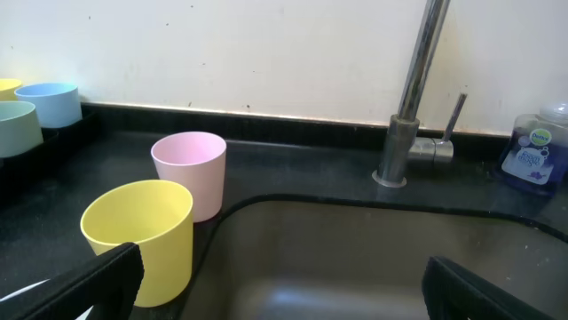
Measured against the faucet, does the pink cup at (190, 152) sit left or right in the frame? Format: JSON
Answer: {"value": "left"}
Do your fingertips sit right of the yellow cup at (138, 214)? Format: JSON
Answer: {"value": true}
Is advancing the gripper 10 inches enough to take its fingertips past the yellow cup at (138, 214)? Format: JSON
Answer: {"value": true}
